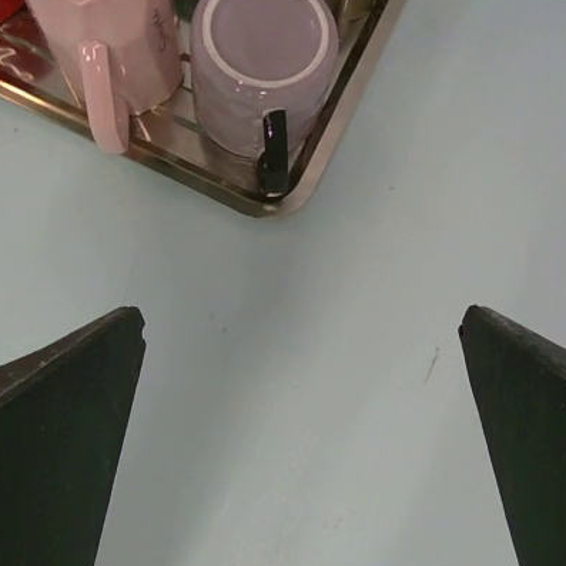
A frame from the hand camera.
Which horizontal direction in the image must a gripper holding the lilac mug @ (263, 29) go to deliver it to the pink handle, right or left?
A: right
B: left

B: left

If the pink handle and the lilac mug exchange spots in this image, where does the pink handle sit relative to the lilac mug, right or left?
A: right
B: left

A: right

